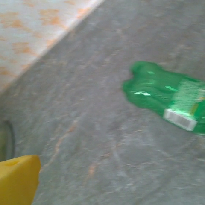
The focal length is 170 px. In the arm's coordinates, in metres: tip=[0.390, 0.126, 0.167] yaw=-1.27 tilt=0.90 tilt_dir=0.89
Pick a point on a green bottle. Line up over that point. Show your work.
Green bottle: pixel (182, 102)
Spot straight below the gripper: (193, 152)
Error right in the picture ≈ 0.010 m, after correcting for the viewing angle (in raw pixels, the point is left of the landing spot)
Error up in the picture ≈ 0.052 m
Picture right, in the arm's axes = (cos(yaw), sin(yaw)) = (cos(-1.27), sin(-1.27)) = (0.296, -0.955)
Picture up, in the arm's axes = (-sin(yaw), cos(yaw)) = (0.955, 0.296)
Move = error right × picture right + error up × picture up = 0.010 × (0.296, -0.955) + 0.052 × (0.955, 0.296) = (0.053, 0.006) m
Goal = tip + move = (0.390, 0.126) + (0.053, 0.006) = (0.443, 0.132) m
Distance to move = √(0.053² + 0.006²) = 0.053 m
Lined up to begin with (within 0.02 m)? 0.053 ≥ 0.02, so no
